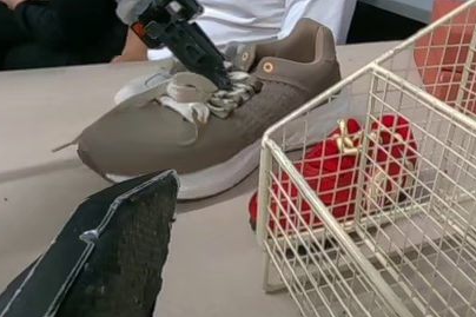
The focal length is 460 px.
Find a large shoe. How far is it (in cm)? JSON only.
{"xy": [189, 127], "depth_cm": 35.1}
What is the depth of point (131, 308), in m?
0.08
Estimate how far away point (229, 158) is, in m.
0.38
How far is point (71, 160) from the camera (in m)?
0.40
